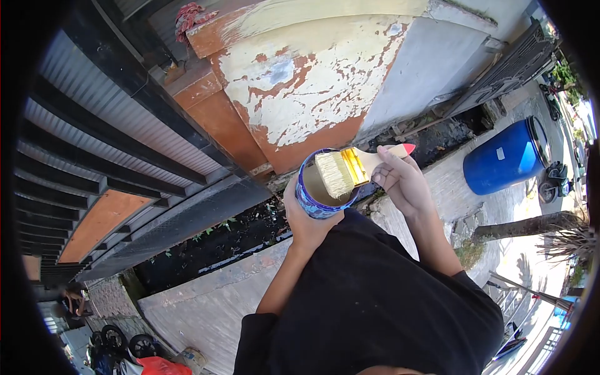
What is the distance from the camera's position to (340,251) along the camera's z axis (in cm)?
36.7

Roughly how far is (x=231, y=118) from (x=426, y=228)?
2.098 feet

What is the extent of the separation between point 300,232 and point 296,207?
0.055 meters

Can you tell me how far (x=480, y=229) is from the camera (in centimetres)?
107.5

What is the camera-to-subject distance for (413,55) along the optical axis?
1.953 feet

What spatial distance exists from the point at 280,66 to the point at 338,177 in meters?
0.372

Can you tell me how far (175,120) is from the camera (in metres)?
0.271

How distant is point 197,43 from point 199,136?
0.205 m

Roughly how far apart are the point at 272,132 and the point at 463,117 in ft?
8.788

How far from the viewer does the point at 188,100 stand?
1.238ft

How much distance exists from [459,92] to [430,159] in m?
0.845

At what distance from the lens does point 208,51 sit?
0.278m

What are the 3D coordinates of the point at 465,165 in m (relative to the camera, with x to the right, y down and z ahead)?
(1.561, -0.224, 1.417)

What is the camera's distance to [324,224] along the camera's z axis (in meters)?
0.383

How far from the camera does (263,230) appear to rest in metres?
1.691

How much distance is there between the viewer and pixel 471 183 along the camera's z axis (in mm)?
1337

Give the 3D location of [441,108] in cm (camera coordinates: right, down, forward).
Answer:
(150.5, -89.4, 164.7)

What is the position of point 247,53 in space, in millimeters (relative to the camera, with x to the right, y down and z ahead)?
(-142, -315, 354)

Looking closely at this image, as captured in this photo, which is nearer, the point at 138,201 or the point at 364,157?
the point at 364,157
